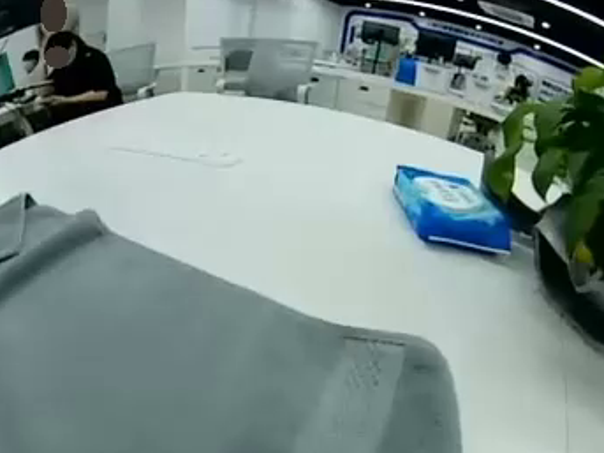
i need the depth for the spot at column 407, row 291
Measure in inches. 11 inches
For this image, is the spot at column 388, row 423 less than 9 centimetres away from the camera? Nope
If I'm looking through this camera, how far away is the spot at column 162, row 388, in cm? 18 centimetres
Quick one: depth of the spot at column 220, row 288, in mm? 268 millimetres
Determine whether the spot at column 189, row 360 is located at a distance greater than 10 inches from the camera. Nope
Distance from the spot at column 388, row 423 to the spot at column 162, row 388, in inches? 5 inches
